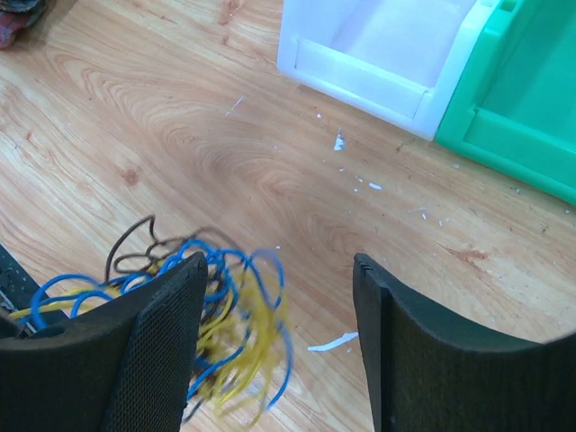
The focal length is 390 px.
The spot at pixel [199, 152] is less than 10 cm from camera, true?
1) No
2) Yes
1)
Please report the distance between the lens and the spot at pixel [58, 111].
1) 141 cm
2) 72 cm
3) 37 cm
3)
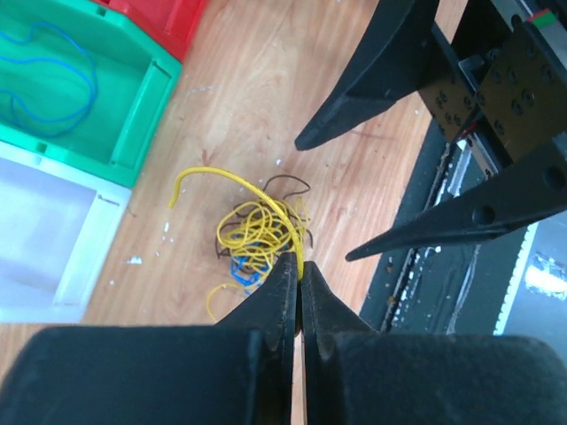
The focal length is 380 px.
The spot at pixel [259, 282] is less than 20 cm from camera, true?
1) Yes
2) No
2)
Please report the distance between the lens and the spot at pixel [112, 249].
1) 54 cm
2) 36 cm
2)
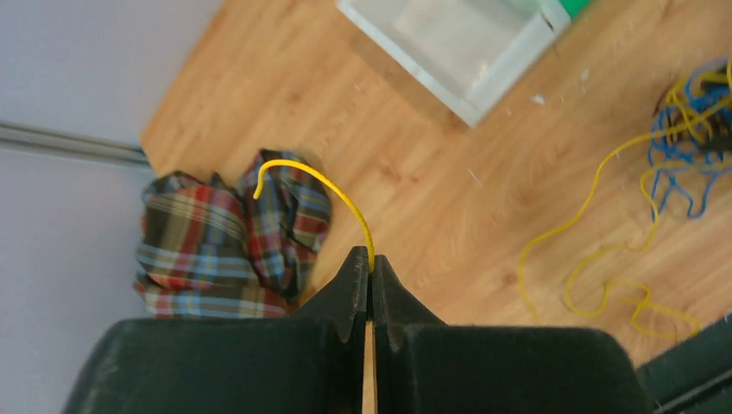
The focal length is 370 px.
The spot at pixel [149, 241] is less than 90 cm from camera, true?
1) No
2) Yes
2)
Please report the distance between the lens and the spot at pixel [21, 236].
1) 46 cm
2) 180 cm
3) 91 cm
1)
